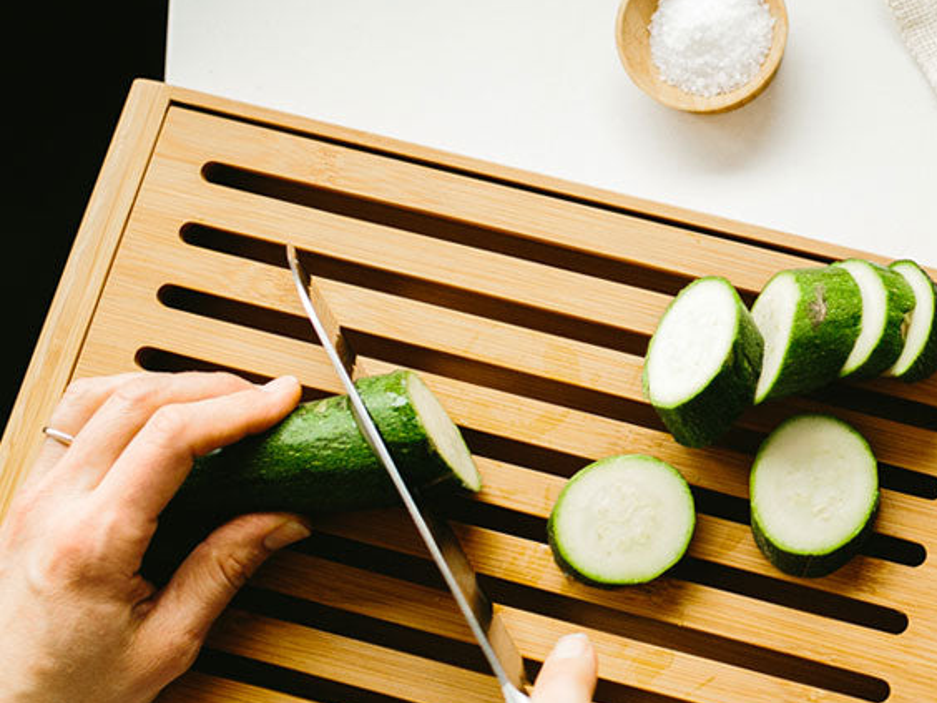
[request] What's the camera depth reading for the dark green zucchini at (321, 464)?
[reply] approx. 85.3 centimeters
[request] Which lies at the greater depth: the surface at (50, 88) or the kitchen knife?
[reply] the surface at (50, 88)
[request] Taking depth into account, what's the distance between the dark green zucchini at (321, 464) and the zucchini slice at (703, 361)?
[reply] approx. 14.5 centimeters
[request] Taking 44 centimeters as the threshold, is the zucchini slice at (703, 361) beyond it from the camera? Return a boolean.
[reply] true
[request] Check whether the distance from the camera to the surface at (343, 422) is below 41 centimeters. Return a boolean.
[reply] false
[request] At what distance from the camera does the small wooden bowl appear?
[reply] approx. 92.8 centimeters
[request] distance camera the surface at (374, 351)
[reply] approx. 90.4 centimeters
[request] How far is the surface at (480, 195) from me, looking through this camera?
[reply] approx. 90.7 centimeters
